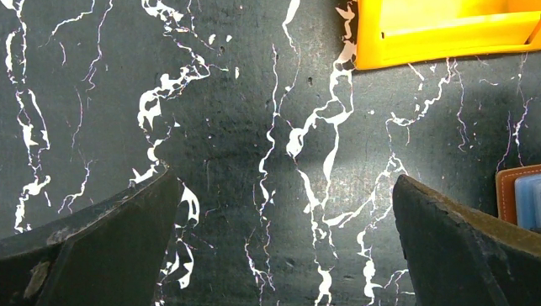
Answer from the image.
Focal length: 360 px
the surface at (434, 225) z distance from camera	4.2 inches
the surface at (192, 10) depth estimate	9.8 inches
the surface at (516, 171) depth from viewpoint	9.8 inches
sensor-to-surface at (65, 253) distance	3.1 inches
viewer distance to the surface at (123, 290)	4.1 inches
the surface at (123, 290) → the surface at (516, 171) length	10.3 inches
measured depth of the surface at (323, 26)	9.6 inches
